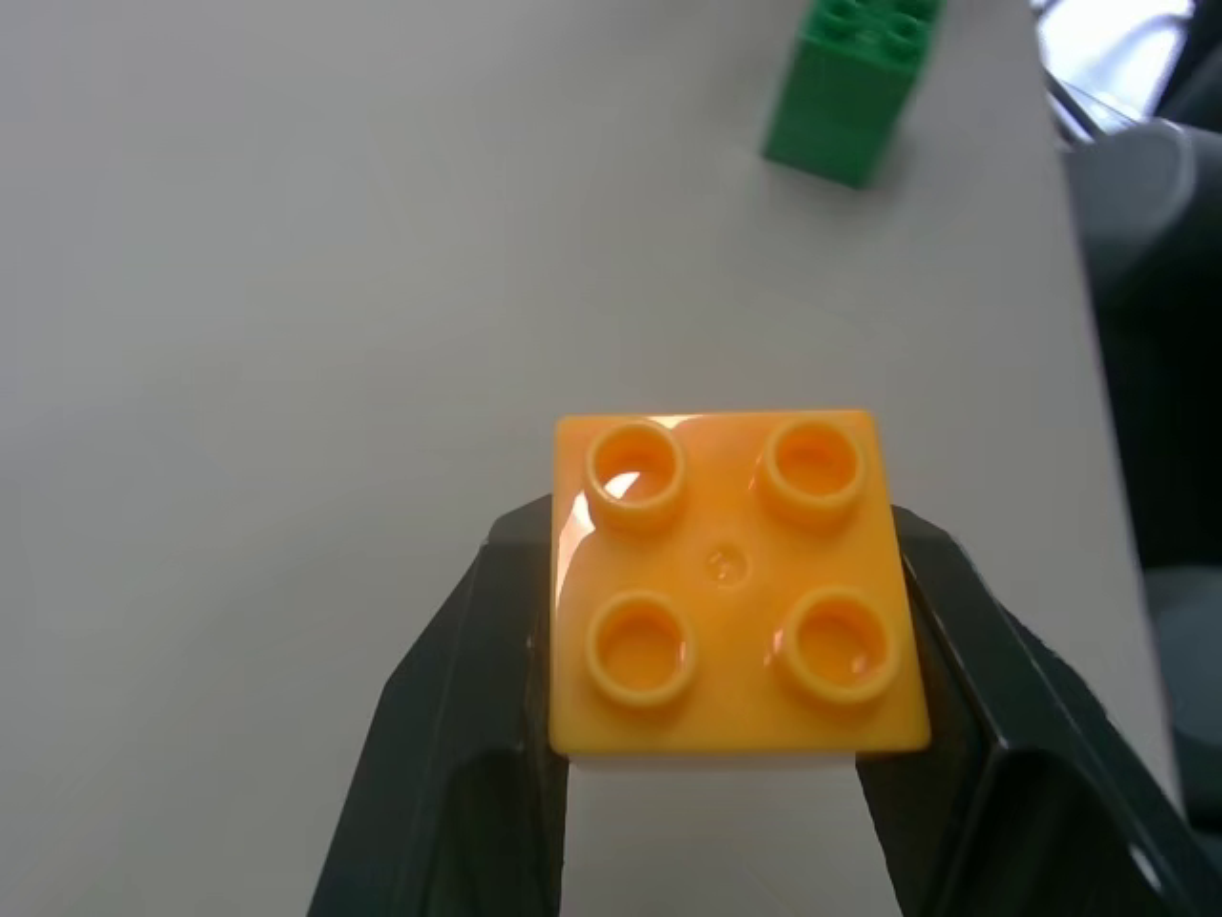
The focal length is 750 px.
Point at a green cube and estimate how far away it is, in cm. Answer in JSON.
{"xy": [860, 48], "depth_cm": 17.2}
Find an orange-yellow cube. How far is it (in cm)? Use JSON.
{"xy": [732, 600], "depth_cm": 7.0}
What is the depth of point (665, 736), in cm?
6.6
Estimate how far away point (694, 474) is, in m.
0.076
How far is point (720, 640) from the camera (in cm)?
6.9
